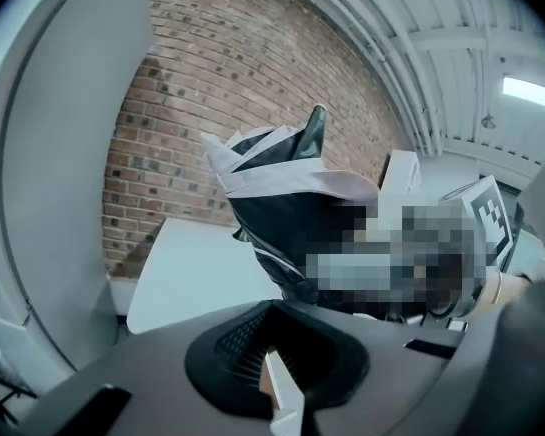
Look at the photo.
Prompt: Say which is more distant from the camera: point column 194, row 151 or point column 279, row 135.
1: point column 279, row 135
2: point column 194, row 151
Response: 2

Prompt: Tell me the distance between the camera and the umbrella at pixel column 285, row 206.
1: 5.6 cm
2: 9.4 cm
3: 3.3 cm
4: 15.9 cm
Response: 2

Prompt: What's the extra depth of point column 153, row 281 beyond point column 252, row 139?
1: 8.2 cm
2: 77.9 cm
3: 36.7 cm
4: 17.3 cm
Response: 4

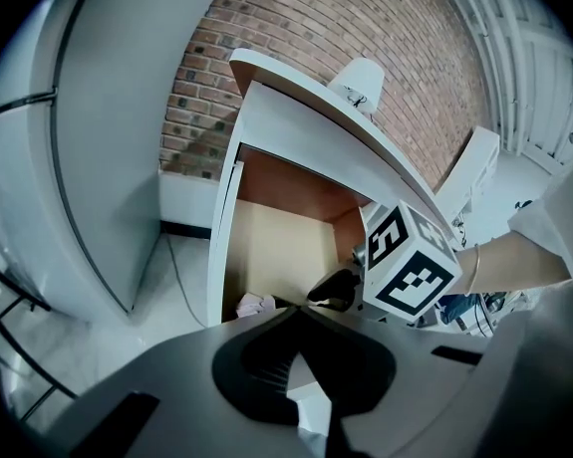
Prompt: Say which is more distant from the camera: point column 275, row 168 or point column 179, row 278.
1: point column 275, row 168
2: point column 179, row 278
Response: 2

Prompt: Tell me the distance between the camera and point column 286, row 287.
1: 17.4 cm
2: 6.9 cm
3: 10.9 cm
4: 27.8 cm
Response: 4

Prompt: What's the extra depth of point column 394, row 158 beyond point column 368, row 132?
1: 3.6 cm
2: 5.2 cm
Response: 1

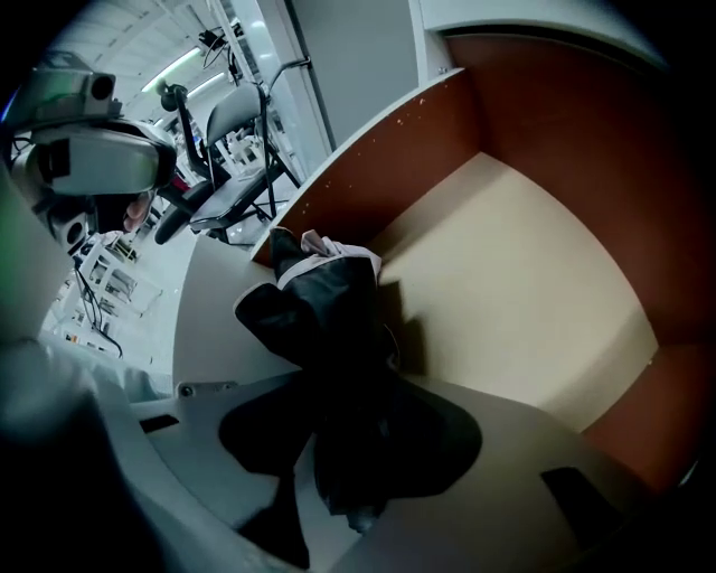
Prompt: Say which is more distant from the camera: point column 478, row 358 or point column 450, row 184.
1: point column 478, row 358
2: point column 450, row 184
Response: 2

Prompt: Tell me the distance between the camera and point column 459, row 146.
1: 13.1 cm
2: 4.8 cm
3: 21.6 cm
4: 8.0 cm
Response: 1

